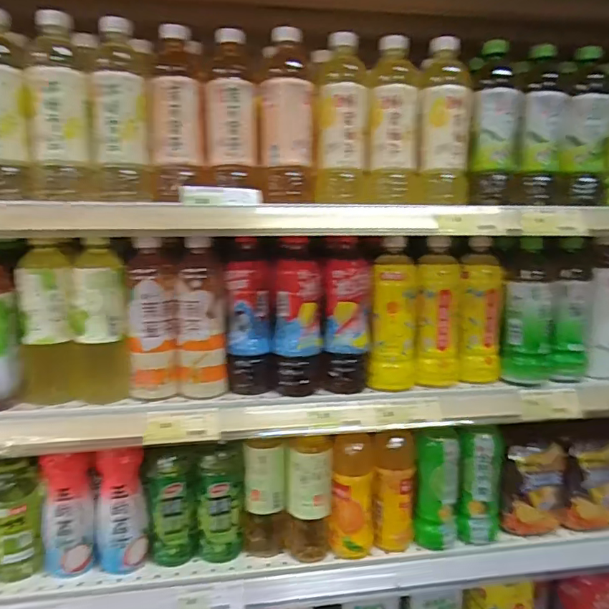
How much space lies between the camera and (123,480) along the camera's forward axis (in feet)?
2.216

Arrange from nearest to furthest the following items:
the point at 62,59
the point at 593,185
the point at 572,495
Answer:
1. the point at 62,59
2. the point at 593,185
3. the point at 572,495

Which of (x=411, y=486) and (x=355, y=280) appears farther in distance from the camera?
(x=411, y=486)

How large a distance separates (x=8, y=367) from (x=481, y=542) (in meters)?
0.692

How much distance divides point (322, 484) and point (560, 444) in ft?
1.270

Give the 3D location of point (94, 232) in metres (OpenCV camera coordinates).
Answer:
(-0.254, -0.087, 0.610)

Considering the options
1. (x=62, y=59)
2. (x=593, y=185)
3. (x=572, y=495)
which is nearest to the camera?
(x=62, y=59)

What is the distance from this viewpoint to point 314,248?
0.659 meters

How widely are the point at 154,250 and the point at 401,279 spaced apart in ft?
1.053

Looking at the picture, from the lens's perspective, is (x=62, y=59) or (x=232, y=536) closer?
(x=62, y=59)

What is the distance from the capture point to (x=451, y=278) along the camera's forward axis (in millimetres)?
689

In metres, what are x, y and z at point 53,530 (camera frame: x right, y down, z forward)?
(-0.331, 0.298, 0.664)

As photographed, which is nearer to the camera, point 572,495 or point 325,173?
point 325,173

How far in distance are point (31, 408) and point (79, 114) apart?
35.8 cm

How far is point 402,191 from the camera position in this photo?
0.651 meters

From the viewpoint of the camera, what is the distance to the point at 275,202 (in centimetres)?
62.7

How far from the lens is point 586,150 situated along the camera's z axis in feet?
2.211

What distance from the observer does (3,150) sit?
566 millimetres

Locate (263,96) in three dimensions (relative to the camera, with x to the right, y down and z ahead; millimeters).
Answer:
(-50, -253, 612)

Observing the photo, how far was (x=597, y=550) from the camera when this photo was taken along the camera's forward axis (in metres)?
0.798

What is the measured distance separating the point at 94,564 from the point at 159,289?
0.394m

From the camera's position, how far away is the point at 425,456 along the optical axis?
0.733 m

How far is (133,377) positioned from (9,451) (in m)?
0.172
